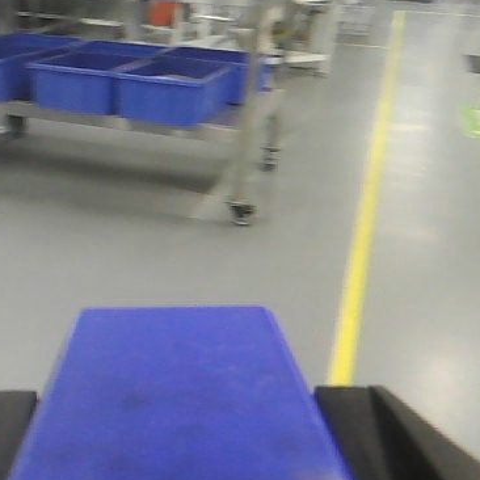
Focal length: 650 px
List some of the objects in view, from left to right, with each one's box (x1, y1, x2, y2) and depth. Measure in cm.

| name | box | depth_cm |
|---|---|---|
| blue plastic bin | [29, 52, 138, 114] | 245.0 |
| blue plastic bin | [117, 58, 231, 127] | 234.6 |

